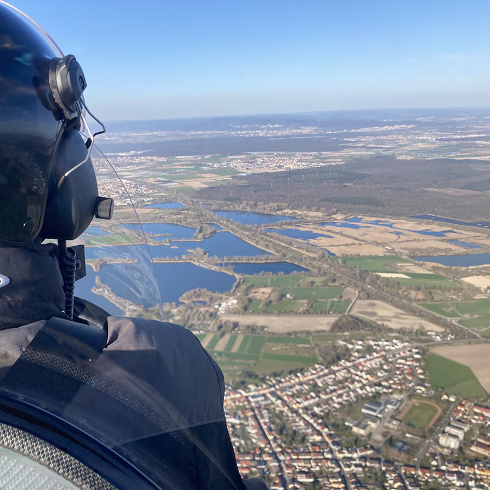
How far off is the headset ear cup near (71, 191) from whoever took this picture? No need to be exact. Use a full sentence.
Looking through the camera, the headset ear cup near (71, 191) is about 20 in away.
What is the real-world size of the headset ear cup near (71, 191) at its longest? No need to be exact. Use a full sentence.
The true length of the headset ear cup near (71, 191), not its pixel size, is 4 in.
